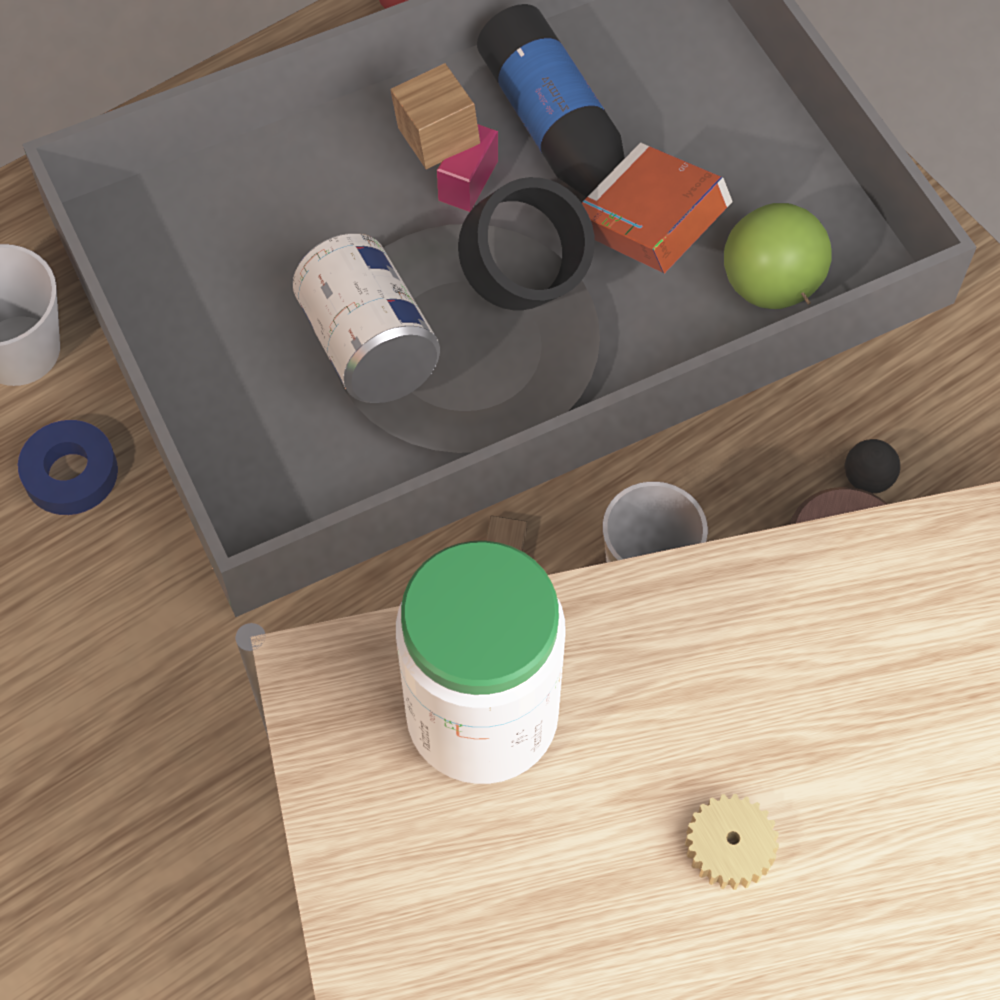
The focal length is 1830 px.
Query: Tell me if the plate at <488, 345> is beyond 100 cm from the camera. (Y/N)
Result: Y.
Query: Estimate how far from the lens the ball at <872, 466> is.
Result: About 130.5 cm.
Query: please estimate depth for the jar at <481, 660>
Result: About 79.9 cm.
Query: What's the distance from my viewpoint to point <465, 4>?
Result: About 147.7 cm.
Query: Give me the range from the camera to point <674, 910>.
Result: About 88.2 cm.
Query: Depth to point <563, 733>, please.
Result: About 92.3 cm.
